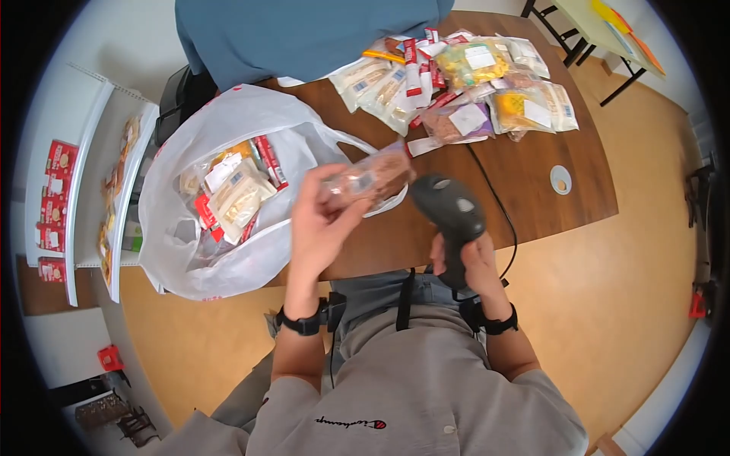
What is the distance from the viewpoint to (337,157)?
38.9 cm

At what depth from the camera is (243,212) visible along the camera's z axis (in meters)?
0.365

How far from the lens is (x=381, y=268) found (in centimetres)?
36.9

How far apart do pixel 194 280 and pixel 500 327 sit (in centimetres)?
55.5

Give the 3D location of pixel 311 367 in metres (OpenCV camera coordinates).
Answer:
(-0.100, 0.250, 0.349)

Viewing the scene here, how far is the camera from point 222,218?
350 mm

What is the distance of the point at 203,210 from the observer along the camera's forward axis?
0.386 meters

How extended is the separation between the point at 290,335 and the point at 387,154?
31.5cm

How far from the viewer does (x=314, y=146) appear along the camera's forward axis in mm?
398

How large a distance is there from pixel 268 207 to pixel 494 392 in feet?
1.519

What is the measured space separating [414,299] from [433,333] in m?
0.121

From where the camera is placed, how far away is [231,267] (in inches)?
15.15

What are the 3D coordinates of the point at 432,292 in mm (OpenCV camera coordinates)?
(134, 141, 464)

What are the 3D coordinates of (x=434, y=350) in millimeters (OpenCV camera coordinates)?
(102, 194, 316)

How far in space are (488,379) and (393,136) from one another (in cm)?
41.0

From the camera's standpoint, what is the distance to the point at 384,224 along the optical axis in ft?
1.235

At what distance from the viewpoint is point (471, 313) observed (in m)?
0.365
